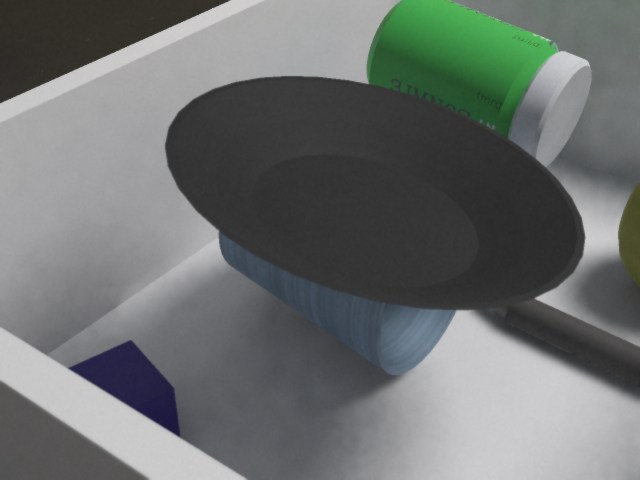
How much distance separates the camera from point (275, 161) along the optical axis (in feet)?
1.186

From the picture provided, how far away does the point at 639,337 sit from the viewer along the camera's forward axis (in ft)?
1.412

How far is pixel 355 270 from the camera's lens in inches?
12.35

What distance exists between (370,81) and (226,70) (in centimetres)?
7.1

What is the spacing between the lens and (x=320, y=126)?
1.252 feet

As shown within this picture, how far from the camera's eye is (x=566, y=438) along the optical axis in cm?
38.0

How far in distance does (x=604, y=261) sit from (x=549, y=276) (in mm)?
187

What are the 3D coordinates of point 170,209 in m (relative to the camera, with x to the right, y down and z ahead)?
(-0.073, -0.015, 0.457)

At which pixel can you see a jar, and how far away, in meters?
(482, 72), 0.423 meters

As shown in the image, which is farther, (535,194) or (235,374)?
(235,374)

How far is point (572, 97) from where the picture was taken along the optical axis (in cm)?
43.1

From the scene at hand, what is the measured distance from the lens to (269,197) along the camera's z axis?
0.340m

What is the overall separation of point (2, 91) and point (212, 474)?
50.0 centimetres

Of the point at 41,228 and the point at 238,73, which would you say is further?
the point at 238,73

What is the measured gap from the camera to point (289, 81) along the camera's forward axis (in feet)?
1.260

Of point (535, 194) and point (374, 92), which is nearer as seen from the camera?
point (535, 194)

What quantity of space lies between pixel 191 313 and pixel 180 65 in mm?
117

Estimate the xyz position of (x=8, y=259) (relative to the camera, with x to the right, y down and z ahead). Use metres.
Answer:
(-0.128, 0.008, 0.384)
